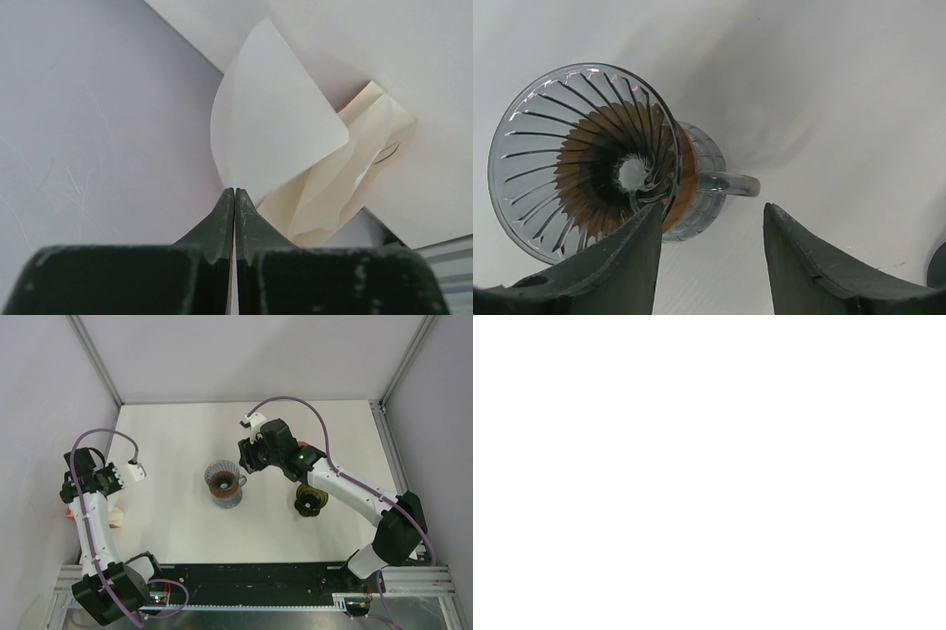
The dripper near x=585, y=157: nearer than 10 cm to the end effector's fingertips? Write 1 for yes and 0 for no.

0

